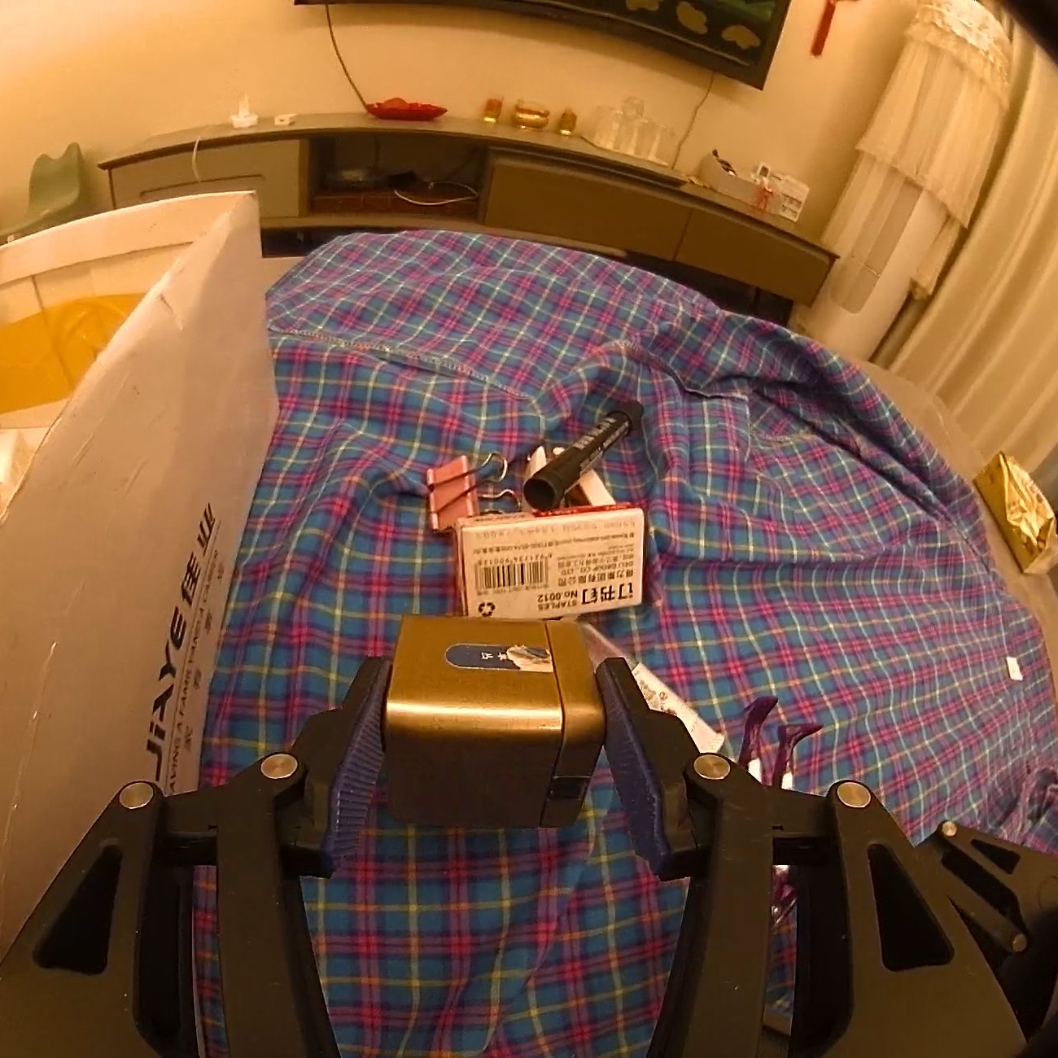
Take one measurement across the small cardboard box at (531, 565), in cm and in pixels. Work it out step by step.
Real span ≈ 6.8 cm
Edges: (457, 572), (642, 556)
Apparent span = √((642 − 457)² + (572 − 556)²) = 186 px
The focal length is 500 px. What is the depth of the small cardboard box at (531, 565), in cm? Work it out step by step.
Distance = focal length × real span / apparent span = 500 × 6.8 / 186 = 18.3 cm
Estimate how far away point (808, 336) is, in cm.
145.0
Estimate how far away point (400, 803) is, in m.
0.114
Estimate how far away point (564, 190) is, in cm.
107.4
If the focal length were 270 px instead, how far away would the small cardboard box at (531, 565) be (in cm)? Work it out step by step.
Distance = focal length × real span / apparent span = 270 × 6.8 / 186 = 9.9 cm
